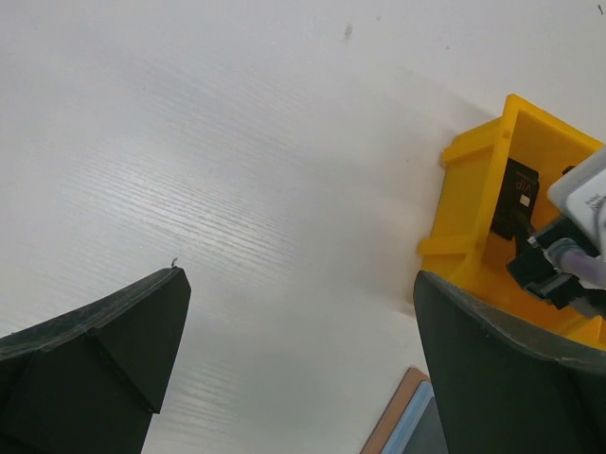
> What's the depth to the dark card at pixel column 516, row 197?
38.7 centimetres.
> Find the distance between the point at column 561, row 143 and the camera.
33.9 centimetres.
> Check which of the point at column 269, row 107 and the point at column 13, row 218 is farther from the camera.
The point at column 269, row 107.
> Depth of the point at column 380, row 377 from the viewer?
34.2 centimetres.
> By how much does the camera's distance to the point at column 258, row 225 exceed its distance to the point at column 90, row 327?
23.5 centimetres.
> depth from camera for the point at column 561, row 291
22.2 centimetres.
